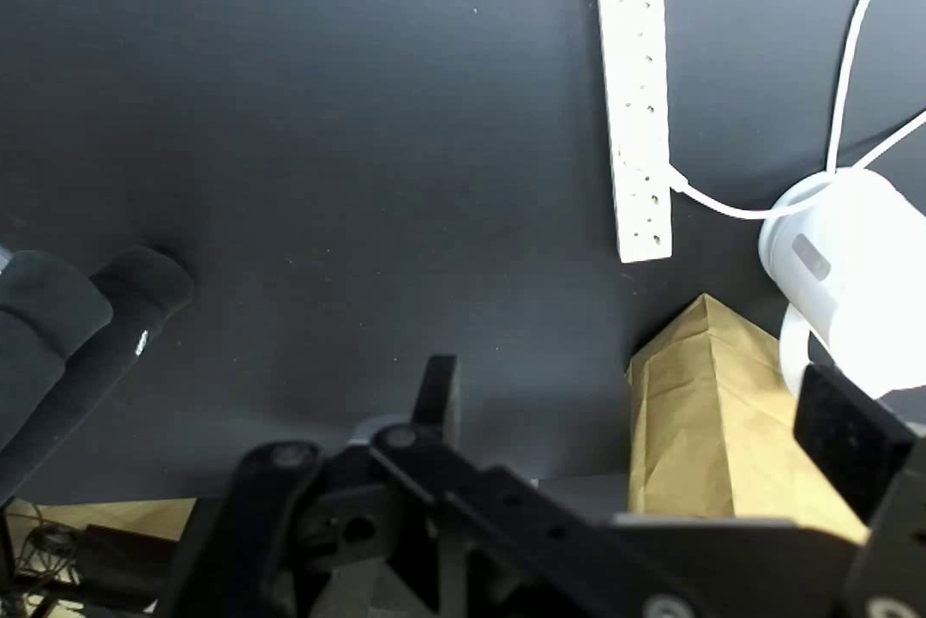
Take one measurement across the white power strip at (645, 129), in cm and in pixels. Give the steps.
Physical span: about 5.2 cm
Edges: (609, 131), (668, 129)
Span in the image = sqrt((668 - 609)^2 + (131 - 129)^2) = 59 px
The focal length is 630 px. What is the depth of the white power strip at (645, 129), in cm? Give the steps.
Depth = focal length * physical span / span in the image = 630 * 5.2 / 59 = 55.5 cm
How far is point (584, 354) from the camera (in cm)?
73.0
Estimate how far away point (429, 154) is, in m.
0.612
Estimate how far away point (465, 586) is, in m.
0.099
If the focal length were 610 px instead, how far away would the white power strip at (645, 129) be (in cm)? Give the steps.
Depth = focal length * physical span / span in the image = 610 * 5.2 / 59 = 53.8 cm
